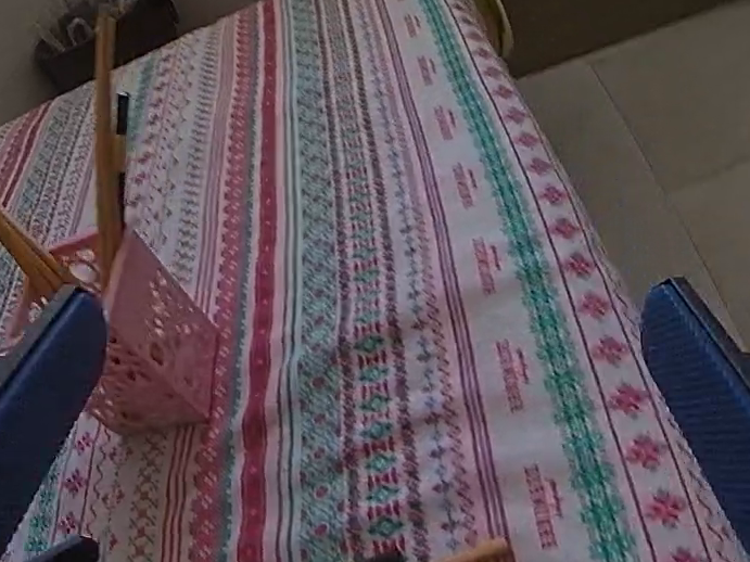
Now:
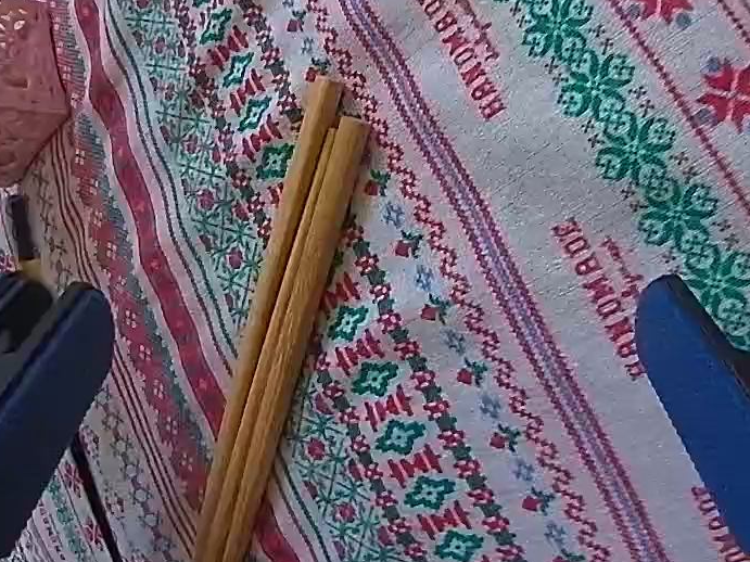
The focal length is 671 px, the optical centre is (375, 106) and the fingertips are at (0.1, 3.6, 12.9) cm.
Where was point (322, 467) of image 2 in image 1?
out of view
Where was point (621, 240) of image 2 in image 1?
out of view
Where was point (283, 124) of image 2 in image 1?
[405, 509]
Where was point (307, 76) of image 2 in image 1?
[434, 487]
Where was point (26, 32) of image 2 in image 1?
[189, 338]
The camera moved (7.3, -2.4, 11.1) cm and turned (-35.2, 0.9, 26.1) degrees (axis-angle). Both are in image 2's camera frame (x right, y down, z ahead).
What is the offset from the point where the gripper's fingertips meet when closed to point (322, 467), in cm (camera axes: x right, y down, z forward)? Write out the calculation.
In image 1: out of view, so can't triangulate
Estimated depth ≈ 17.8 cm
Right of the camera ≈ -1.6 cm
Down from the camera ≈ 10.7 cm
From the fingertips = (right, down, depth) - fingertips = (-1.6, 10.7, 17.8) - (0.1, 3.6, 12.9) = (-1.7, 7.1, 4.9) cm
Between the fingers? no
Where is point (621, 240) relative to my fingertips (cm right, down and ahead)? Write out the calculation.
In image 1: out of view, so can't triangulate
Estimated depth ≈ 14.0 cm
Right of the camera ≈ 5.5 cm
Down from the camera ≈ 3.0 cm
From the fingertips = (right, down, depth) - fingertips = (5.5, 3.0, 14.0) - (0.1, 3.6, 12.9) = (5.4, -0.6, 1.1) cm
Between the fingers? no
